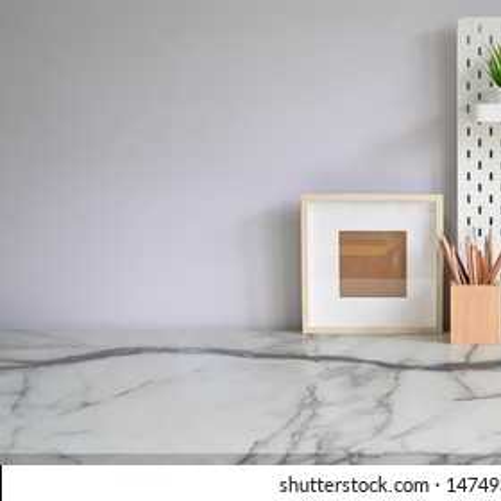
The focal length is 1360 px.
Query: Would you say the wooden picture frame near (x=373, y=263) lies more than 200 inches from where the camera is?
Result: Nope.
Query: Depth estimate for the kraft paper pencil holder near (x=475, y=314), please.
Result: Estimated at 230.4 centimetres.
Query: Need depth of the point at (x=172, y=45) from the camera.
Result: About 240.5 centimetres.
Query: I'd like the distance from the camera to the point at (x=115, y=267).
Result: It's roughly 244.5 centimetres from the lens.
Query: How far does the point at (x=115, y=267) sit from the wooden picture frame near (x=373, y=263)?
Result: approx 46.8 centimetres
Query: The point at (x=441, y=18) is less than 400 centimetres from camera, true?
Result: Yep.
